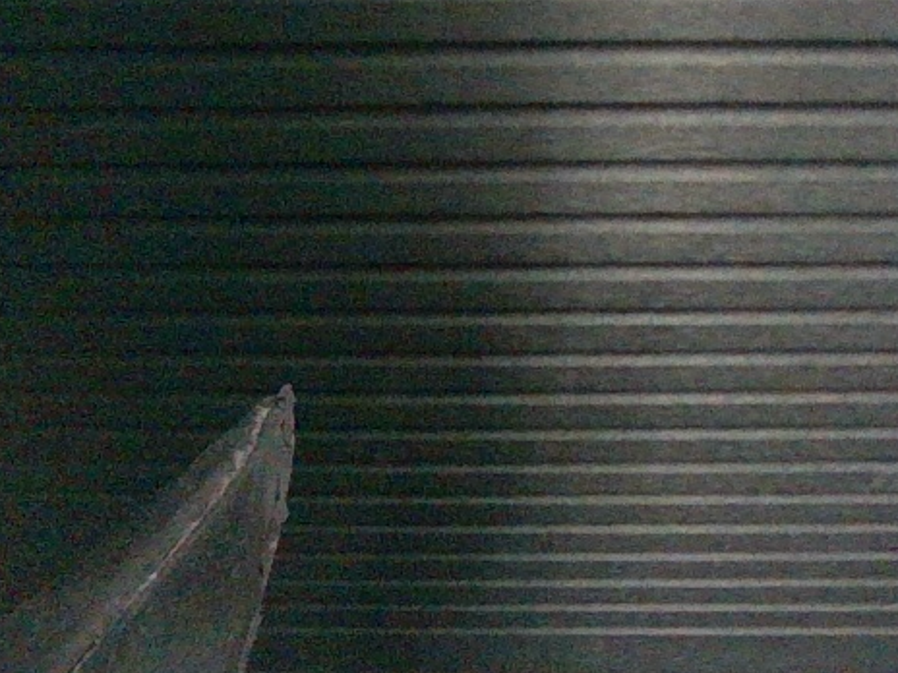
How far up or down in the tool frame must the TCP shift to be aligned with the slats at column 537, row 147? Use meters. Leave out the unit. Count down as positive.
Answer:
0.048
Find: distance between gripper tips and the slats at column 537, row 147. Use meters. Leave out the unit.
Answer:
0.203
